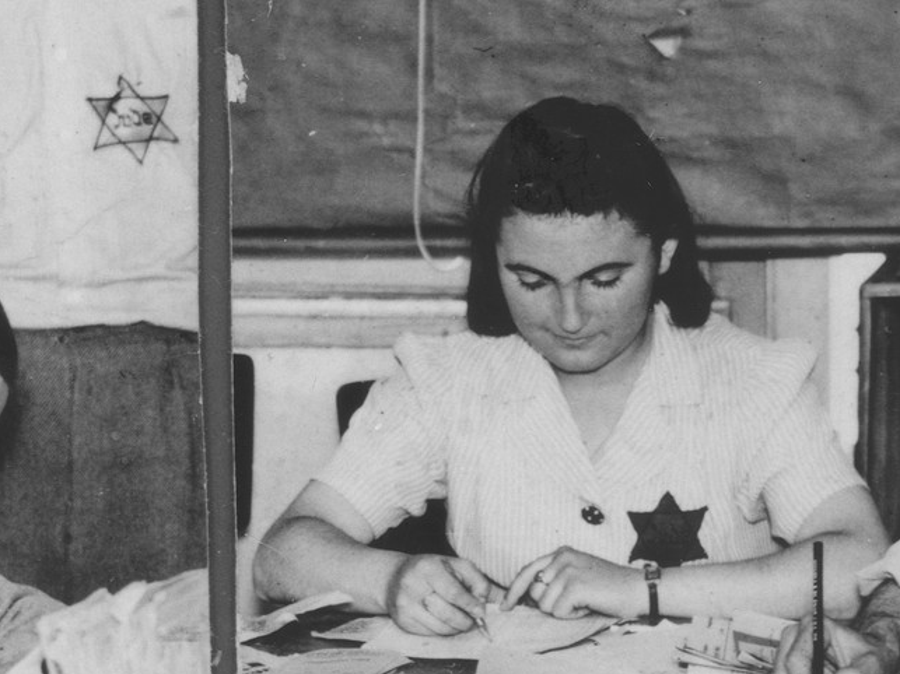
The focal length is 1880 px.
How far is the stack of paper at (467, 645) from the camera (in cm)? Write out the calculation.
Endpoints: (330, 637), (607, 617)
Actual span: about 29.1 cm
Span in the image = sqrt((607 - 330)^2 + (637 - 617)^2) = 278 px
Depth = focal length * actual span / span in the image = 1880 * 29.1 / 278 = 196.8 cm
